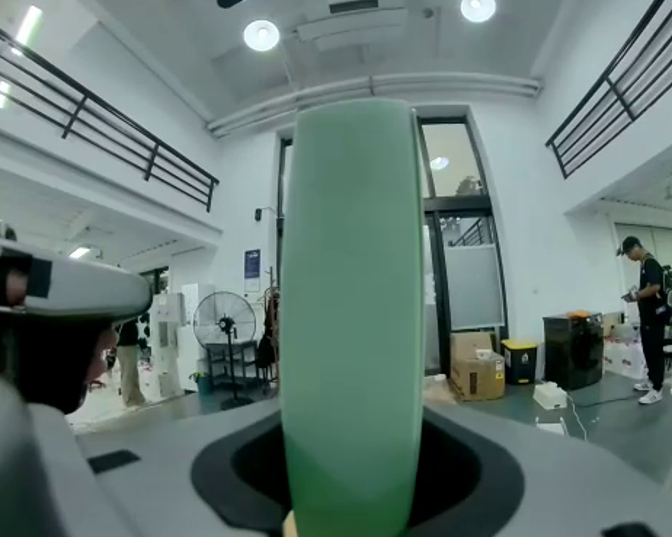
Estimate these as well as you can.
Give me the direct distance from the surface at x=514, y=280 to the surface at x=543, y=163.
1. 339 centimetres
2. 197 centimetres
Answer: 2
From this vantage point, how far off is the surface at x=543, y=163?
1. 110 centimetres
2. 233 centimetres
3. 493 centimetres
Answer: 2
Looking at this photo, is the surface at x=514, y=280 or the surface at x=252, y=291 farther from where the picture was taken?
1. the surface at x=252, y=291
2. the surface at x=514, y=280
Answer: 1
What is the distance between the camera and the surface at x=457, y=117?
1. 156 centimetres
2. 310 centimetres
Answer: 2
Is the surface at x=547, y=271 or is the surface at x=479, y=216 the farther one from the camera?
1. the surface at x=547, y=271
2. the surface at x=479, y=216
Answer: 2
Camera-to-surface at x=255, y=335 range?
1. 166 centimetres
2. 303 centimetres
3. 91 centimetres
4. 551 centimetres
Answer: 2
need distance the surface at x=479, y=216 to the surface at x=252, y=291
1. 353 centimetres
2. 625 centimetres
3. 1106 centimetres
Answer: 1
